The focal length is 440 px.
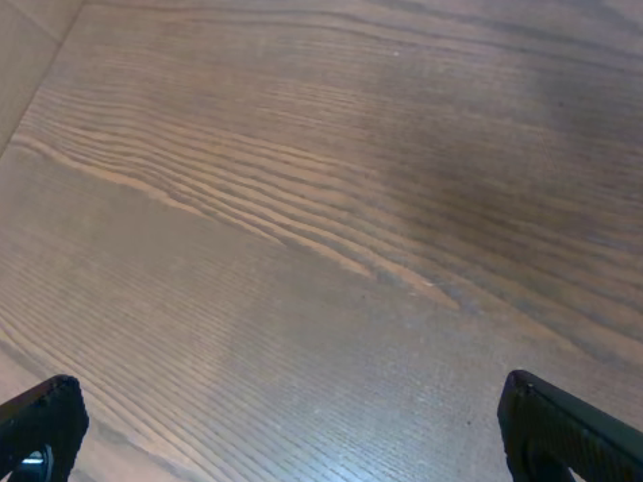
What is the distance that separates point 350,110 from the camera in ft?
1.19

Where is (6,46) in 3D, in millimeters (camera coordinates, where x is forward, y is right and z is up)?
(445, -344, 213)

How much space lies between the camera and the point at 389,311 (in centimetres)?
31.0

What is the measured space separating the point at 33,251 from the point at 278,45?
0.32 meters

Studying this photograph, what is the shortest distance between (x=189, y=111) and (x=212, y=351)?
227 mm

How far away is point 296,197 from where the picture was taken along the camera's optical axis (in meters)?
0.35

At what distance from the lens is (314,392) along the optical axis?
0.31m

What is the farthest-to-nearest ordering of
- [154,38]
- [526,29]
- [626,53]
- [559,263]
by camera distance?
[154,38] → [526,29] → [626,53] → [559,263]

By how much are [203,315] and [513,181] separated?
250mm

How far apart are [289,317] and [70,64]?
15.84 inches

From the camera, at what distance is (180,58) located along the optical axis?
432 millimetres

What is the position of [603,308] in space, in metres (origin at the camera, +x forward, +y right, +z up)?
(0.278, 0.168, -0.041)

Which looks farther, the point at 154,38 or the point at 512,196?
the point at 154,38

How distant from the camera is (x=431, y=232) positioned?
31.7 cm

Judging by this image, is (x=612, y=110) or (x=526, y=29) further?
(x=526, y=29)

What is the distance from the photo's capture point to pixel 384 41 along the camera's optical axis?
1.218 feet

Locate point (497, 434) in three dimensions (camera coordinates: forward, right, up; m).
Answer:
(0.273, 0.105, -0.117)

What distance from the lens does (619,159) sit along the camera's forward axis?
29.8cm

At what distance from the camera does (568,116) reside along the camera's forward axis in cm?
31.4

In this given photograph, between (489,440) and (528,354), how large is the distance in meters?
0.06

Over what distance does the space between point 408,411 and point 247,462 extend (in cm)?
11.9

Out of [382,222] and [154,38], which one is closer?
[382,222]

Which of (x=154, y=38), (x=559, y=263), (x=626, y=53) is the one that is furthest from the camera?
(x=154, y=38)
